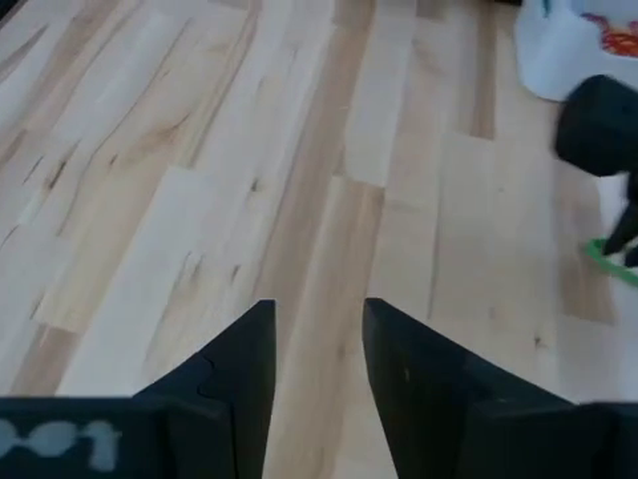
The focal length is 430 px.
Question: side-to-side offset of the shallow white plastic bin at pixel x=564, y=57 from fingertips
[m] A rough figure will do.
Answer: About 0.24 meters right, I think.

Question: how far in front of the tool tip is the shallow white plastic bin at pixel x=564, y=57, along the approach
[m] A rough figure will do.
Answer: 0.32 meters or so.

